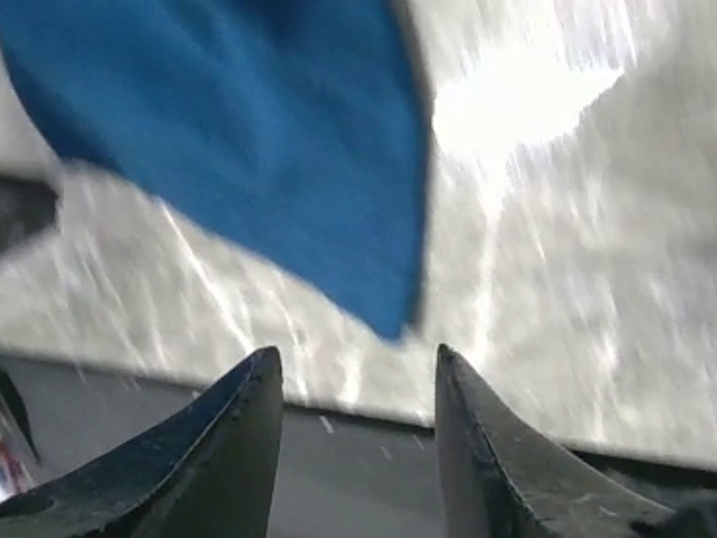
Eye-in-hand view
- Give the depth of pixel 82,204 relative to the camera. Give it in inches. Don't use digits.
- twelve inches
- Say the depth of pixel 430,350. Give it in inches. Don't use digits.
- nine inches
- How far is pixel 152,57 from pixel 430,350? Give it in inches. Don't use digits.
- five inches
